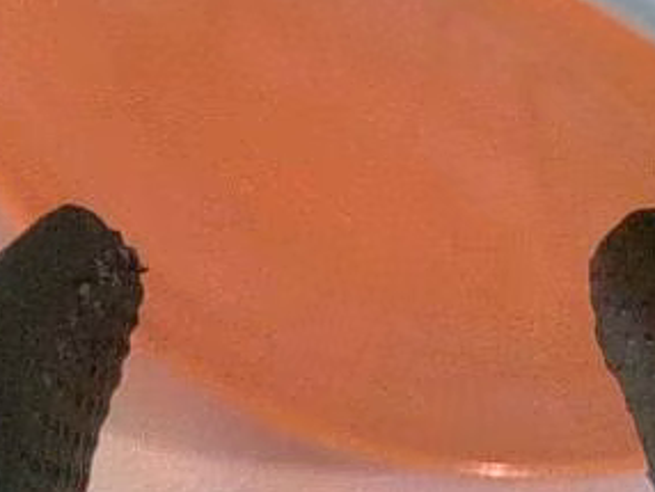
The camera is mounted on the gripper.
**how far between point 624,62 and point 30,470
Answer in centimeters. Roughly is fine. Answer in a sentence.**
The vector from point 624,62 to point 30,470 has a length of 26 centimeters.

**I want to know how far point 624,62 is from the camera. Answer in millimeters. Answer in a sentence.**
The distance between the lens and point 624,62 is 289 millimeters.

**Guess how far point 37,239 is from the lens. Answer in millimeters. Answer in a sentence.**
From where the picture was taken, point 37,239 is about 92 millimeters away.

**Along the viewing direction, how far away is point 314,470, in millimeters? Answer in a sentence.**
From the lens, point 314,470 is about 162 millimeters away.

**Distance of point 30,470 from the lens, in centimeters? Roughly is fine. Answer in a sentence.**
Seen from the camera, point 30,470 lies at a depth of 7 centimeters.

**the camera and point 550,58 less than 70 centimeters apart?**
yes

